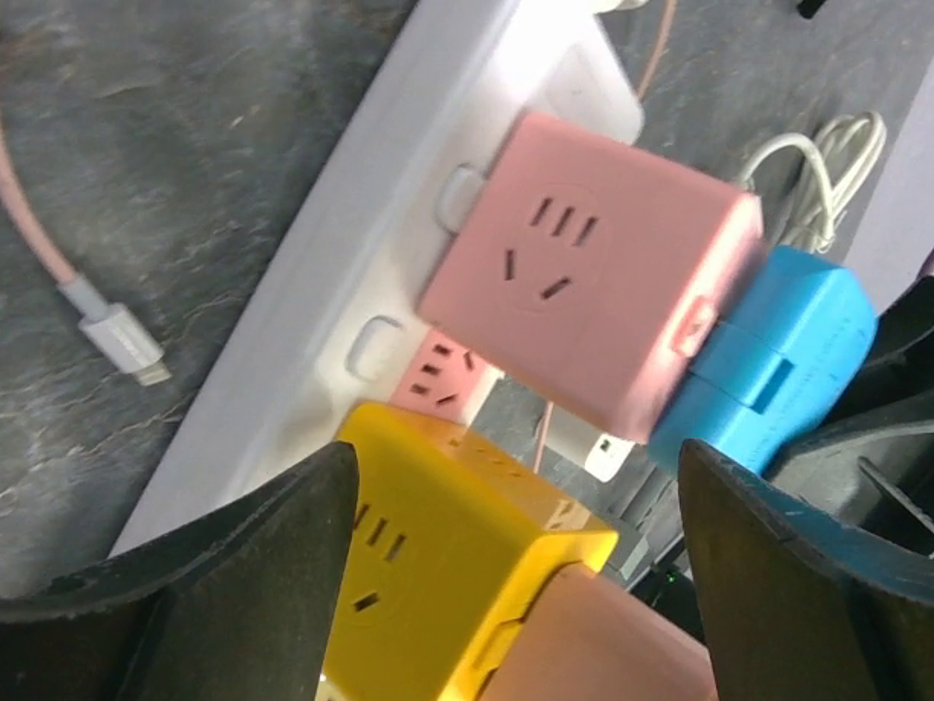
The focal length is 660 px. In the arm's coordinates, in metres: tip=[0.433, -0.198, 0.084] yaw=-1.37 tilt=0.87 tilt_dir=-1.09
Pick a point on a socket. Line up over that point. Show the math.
Socket: pixel (491, 58)
Where the gripper would land: (392, 373)
Gap right in the picture ≈ 0.039 m
Gap up in the picture ≈ 0.070 m
Picture right, in the arm's axes = (cos(yaw), sin(yaw)) = (cos(-1.37), sin(-1.37)) = (0.199, -0.980)
Picture up, in the arm's axes = (-sin(yaw), cos(yaw)) = (0.980, 0.199)
Move = gap right · picture right + gap up · picture up = 0.039 · (0.199, -0.980) + 0.070 · (0.980, 0.199) = (0.076, -0.024) m
Goal = tip + move = (0.433, -0.198) + (0.076, -0.024) = (0.509, -0.222) m
Length of the move = √(0.076² + (-0.024)²) = 0.080 m
Lined up to begin with (within 0.02 m)? 0.080 ≥ 0.02, so no
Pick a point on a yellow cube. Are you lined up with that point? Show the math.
Yellow cube: pixel (470, 531)
Where the gripper would land: (392, 373)
Gap right in the picture ≈ -0.018 m, ignoring height (the point only appears right of the landing spot because of the viewpoint)
Gap up in the picture ≈ -0.010 m
Picture right, in the arm's axes = (cos(yaw), sin(yaw)) = (cos(-1.37), sin(-1.37)) = (0.199, -0.980)
Picture up, in the arm's axes = (-sin(yaw), cos(yaw)) = (0.980, 0.199)
Move = gap right · picture right + gap up · picture up = -0.018 · (0.199, -0.980) + (-0.010) · (0.980, 0.199) = (-0.013, 0.016) m
Goal = tip + move = (0.433, -0.198) + (-0.013, 0.016) = (0.420, -0.182) m
Length of the move = √((-0.013)² + 0.016²) = 0.021 m
Lined up (within 0.02 m)? 0.021 ≥ 0.02, so no
